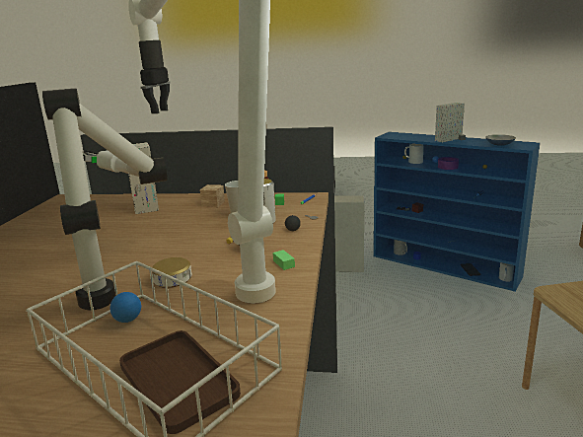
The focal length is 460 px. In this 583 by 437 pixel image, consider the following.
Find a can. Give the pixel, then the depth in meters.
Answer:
(173, 269), 0.996 meters

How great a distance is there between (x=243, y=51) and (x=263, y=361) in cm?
49.6

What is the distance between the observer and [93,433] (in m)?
0.632

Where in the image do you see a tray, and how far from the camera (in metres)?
(174,375), 0.730 metres

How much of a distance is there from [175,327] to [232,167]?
1043 mm

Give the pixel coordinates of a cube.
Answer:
(212, 195)

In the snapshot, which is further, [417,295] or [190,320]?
[417,295]

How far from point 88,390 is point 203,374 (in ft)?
0.567

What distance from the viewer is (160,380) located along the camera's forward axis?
721mm

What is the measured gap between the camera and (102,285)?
3.053ft

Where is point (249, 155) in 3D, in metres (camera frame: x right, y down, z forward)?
(-0.074, -0.110, 0.799)

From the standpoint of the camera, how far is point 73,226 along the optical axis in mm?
860

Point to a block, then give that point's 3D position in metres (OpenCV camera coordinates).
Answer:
(283, 259), at (-0.018, 0.093, 1.045)

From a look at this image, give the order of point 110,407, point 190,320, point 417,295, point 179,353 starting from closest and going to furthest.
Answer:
point 110,407
point 179,353
point 190,320
point 417,295

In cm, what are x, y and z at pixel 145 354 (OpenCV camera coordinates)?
(-24.6, 22.9, 78.0)

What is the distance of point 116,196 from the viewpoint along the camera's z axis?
1616 millimetres

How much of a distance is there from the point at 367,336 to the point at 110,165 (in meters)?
1.632

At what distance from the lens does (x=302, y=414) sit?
1895mm

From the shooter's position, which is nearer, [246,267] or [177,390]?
[177,390]

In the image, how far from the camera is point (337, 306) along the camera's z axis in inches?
103.29

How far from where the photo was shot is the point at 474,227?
8.931ft
